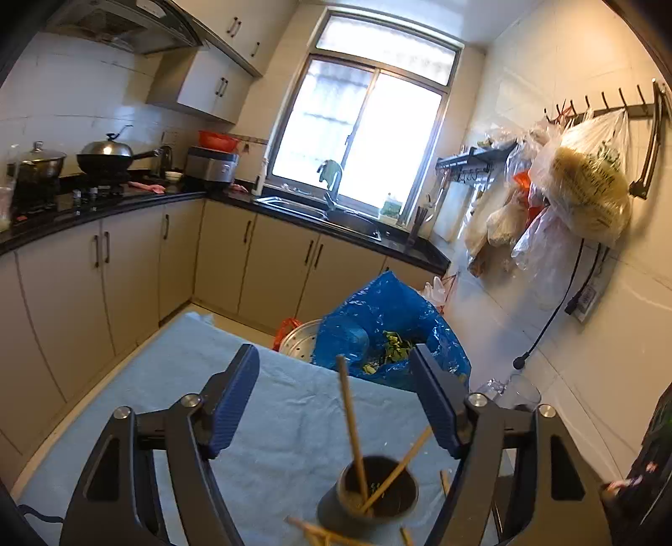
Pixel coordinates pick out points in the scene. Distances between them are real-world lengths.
So how far is the spot at pixel [190, 352] from the spot at pixel [258, 341]? Tell me briefly.
~1.15m
What is the distance between the camera and the spot at pixel [468, 442]? Tell me briefly.
Approximately 0.06m.
How far off is the spot at pixel [195, 164] from the spot at pixel [439, 147]? Tell me briefly.
Best guess: 1.62m.
I need to know if the spot at pixel [195, 164] is closer than 0.73m to the camera. Reply YES or NO.
NO
Estimate the distance that separates the spot at pixel [468, 442] and the spot at pixel [286, 165]. Tell me briefly.
Around 2.07m.
Can you tell if the spot at pixel [190, 352] is more than 0.7m away from the camera? Reply YES or NO.
NO
